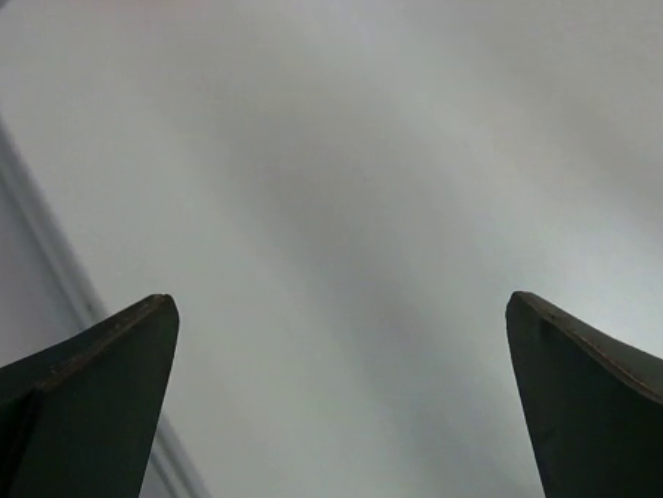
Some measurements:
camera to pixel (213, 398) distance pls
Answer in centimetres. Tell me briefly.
From the lens, pixel (213, 398) is about 50.7 centimetres away.
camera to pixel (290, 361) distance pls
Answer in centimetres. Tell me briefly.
From the lens, pixel (290, 361) is about 48.7 centimetres away.
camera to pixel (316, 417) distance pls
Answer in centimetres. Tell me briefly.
From the lens, pixel (316, 417) is about 47.7 centimetres away.
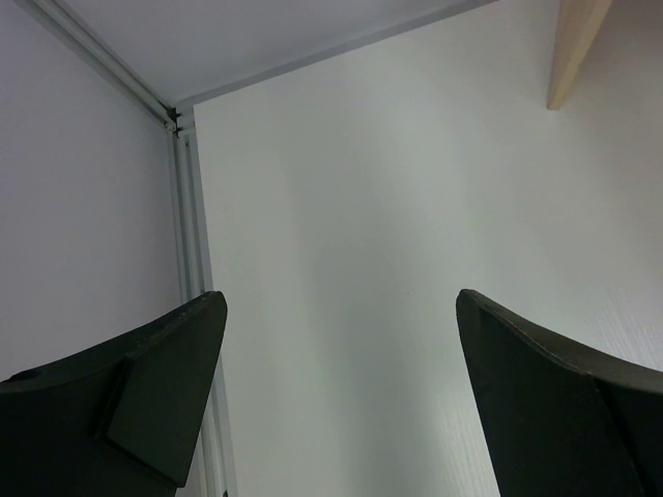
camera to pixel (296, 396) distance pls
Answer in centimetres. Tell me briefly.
From the lens, pixel (296, 396) is about 52.0 centimetres away.
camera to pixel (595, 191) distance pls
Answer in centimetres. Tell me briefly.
From the lens, pixel (595, 191) is about 50.2 centimetres away.
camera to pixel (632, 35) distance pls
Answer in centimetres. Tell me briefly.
From the lens, pixel (632, 35) is about 54.5 centimetres away.
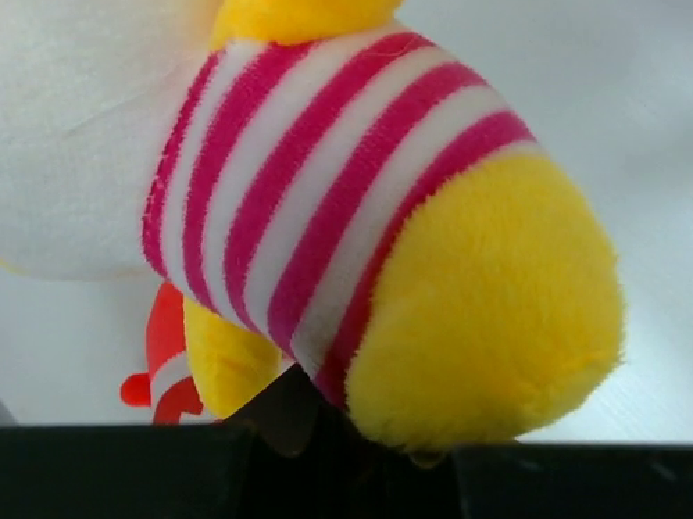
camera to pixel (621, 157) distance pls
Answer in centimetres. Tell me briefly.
From the lens, pixel (621, 157) is about 34.8 centimetres away.
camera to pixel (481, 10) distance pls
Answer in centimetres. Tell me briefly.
From the lens, pixel (481, 10) is about 37.2 centimetres away.
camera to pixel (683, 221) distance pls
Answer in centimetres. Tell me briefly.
From the lens, pixel (683, 221) is about 33.9 centimetres away.
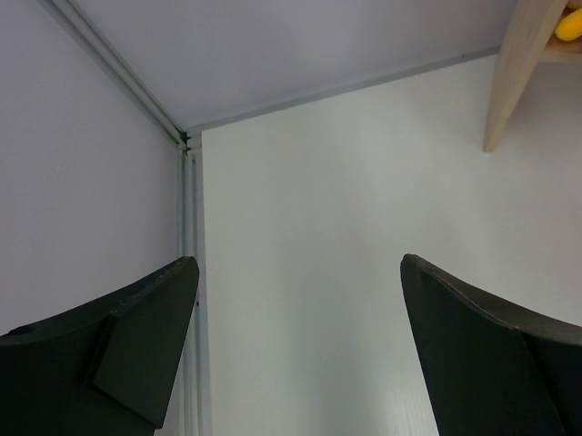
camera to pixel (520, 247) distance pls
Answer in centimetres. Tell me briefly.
From the lens, pixel (520, 247) is about 53.1 centimetres away.
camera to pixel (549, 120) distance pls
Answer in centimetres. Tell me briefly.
From the lens, pixel (549, 120) is about 59.9 centimetres away.
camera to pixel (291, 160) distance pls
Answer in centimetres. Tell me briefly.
From the lens, pixel (291, 160) is about 68.4 centimetres away.
